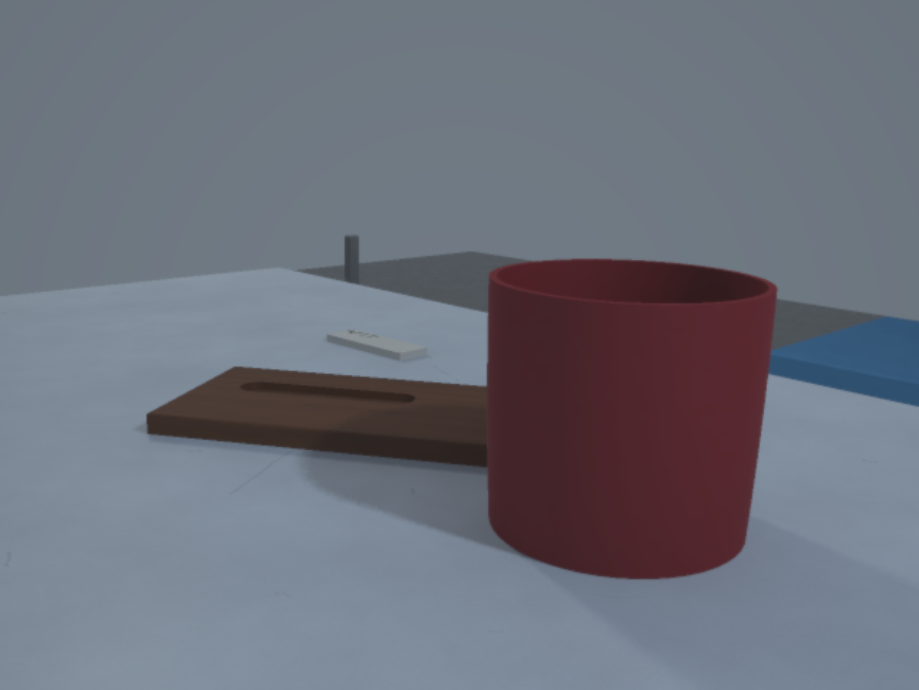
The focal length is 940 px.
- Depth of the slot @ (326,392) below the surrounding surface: 0.4 cm
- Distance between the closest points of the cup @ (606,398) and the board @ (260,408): 0.8 cm
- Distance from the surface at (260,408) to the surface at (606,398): 17.4 cm
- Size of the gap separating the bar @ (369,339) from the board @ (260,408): 6.3 cm
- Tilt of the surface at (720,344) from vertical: 0°
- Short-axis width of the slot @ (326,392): 1.5 cm
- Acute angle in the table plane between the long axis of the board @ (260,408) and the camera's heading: 78°
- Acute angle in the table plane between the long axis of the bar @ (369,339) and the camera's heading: 47°
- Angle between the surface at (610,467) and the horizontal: 88°
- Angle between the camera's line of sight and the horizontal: 13°
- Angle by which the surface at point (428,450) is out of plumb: 0°
